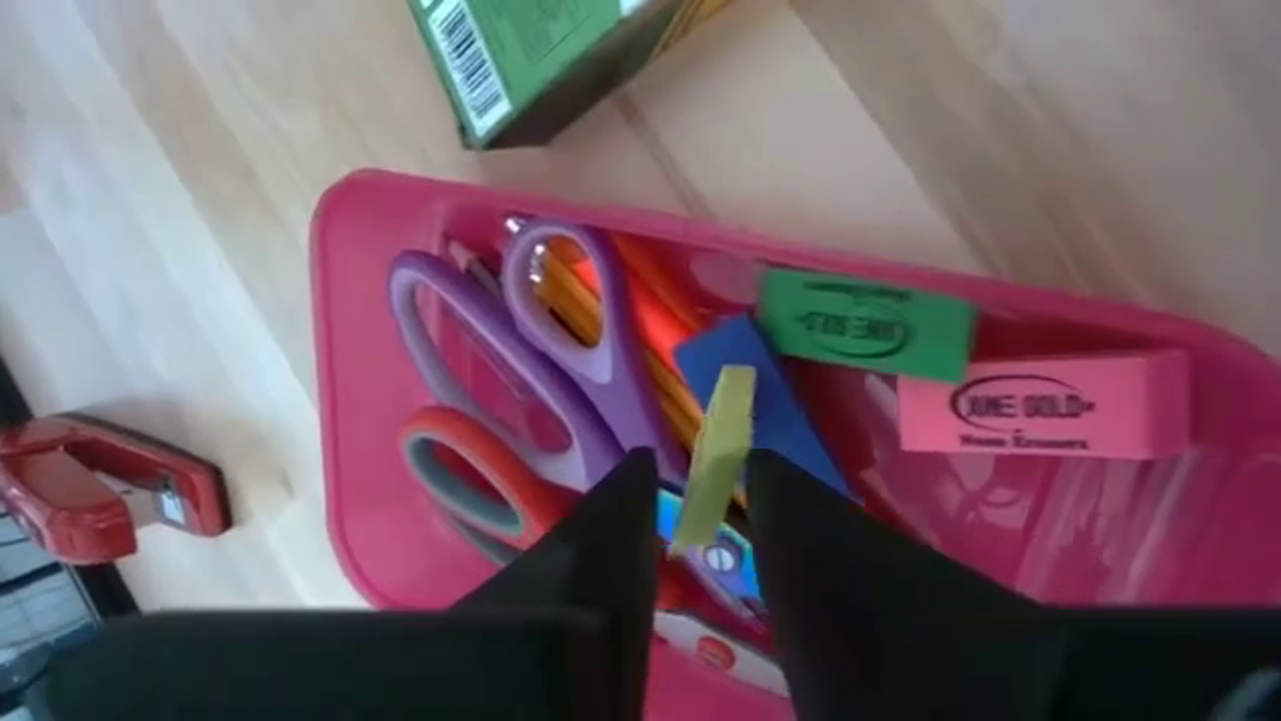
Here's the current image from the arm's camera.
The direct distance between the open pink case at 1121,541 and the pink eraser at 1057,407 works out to 3 cm.
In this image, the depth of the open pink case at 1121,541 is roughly 13 cm.
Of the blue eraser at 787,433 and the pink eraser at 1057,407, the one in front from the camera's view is the pink eraser.
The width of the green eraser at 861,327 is 2 cm.
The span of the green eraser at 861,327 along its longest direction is 5 cm.
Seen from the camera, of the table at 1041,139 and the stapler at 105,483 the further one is the stapler.
